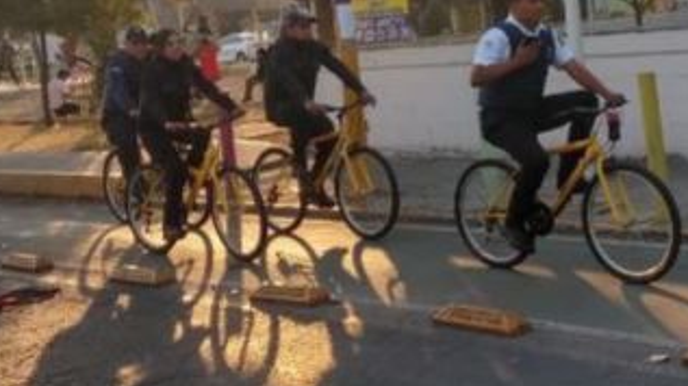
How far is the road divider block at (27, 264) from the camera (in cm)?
985.2
